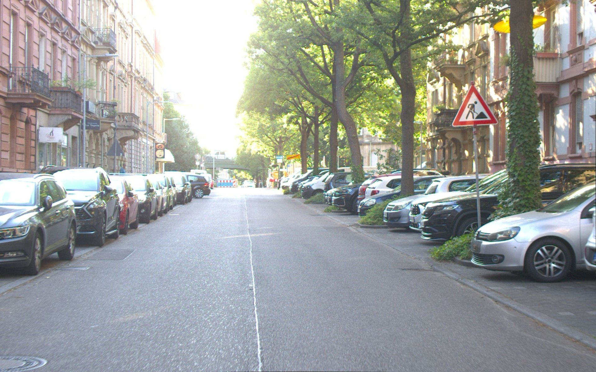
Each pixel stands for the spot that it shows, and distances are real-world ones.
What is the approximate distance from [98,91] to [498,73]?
21604 millimetres

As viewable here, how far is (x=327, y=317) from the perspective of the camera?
11.1 m

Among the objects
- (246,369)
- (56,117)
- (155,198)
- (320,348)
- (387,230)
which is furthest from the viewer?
(56,117)

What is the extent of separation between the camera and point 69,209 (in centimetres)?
1691

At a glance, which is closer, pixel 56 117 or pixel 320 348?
pixel 320 348

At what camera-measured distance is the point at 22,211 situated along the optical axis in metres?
15.5

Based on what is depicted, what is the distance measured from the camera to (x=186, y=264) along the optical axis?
55.8 ft

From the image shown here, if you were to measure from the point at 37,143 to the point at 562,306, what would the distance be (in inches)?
1284

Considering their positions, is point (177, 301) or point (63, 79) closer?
point (177, 301)

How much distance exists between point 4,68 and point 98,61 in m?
22.6

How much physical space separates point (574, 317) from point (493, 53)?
41.0 metres

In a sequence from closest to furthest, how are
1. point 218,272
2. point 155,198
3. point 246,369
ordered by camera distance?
point 246,369 < point 218,272 < point 155,198

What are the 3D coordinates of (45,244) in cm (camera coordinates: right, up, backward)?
(-362, -90, -1539)

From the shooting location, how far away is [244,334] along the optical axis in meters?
9.68

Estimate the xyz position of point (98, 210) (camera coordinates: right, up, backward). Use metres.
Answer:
(-3.96, -0.57, -21.34)

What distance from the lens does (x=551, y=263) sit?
47.7ft

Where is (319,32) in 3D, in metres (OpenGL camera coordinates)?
(0.94, 5.91, -42.14)

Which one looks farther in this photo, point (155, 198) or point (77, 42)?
point (77, 42)

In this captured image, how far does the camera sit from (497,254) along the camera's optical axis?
1484cm

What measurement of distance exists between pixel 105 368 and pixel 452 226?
12.1 meters

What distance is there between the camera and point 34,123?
133ft

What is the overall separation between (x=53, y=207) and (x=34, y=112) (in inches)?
1003

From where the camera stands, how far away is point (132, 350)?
29.0 feet
